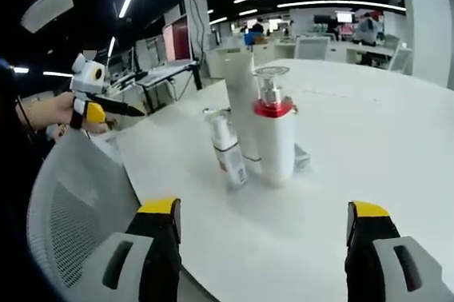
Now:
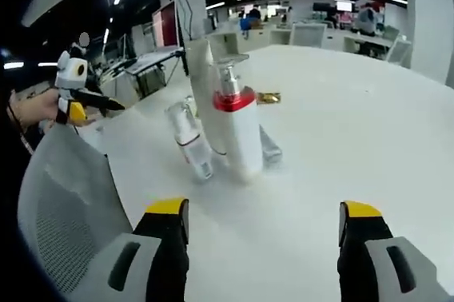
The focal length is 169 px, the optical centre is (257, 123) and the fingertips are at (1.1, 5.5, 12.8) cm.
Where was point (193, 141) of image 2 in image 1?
[233, 147]
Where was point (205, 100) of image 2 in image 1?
[247, 108]
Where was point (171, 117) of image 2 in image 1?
[211, 124]
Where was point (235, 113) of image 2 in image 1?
[277, 120]
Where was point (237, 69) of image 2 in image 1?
[278, 81]
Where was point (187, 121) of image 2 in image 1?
[227, 128]
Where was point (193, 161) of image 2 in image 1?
[230, 167]
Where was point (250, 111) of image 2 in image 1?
[288, 118]
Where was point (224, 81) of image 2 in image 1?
[267, 91]
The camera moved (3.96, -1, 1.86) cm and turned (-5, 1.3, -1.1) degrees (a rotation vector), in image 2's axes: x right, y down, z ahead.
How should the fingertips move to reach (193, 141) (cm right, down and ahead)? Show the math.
Same point in image 1: (233, 147)
Lens distortion: small
Without the rotation = (233, 147) rotated by (5, -1.3, 1.1) degrees = (229, 132)
Disparity in x = 229 - 193 = 36 px
Pixels from centre = 229 - 257 = -28 px
Depth = (focal length * move right - pixels from centre * move ahead) / disparity = (169 * 3.96 - (-28) * 1.86) / 36 = (669.24 - (-52.08)) / 36 = 721.32 / 36 = 20.0 cm
Right of the camera ≈ -8.0 cm
Down from the camera ≈ 2.3 cm
From the fingertips = (right, down, depth) - fingertips = (-8.0, 2.3, 20.0) - (1.1, 5.5, 12.8) = (-9.1, -3.2, 7.2) cm
Would closing now pinch that exact spot? no
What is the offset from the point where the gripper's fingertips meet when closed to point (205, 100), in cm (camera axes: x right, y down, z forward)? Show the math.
Same point in image 1: (247, 108)
Lens distortion: small
Without the rotation = (247, 108) rotated by (5, -1.3, 1.1) degrees = (243, 93)
Disparity in x = 243 - 205 = 38 px
Pixels from centre = 243 - 257 = -14 px
Depth = (focal length * move right - pixels from centre * move ahead) / disparity = (169 * 3.96 - (-14) * 1.86) / 38 = (669.24 - (-26.04)) / 38 = 695.28 / 38 = 18.3 cm
Right of the camera ≈ -5.9 cm
Down from the camera ≈ -2.6 cm
From the fingertips = (right, down, depth) - fingertips = (-5.9, -2.6, 18.3) - (1.1, 5.5, 12.8) = (-7.0, -8.1, 5.5) cm
Would closing now pinch that exact spot? no
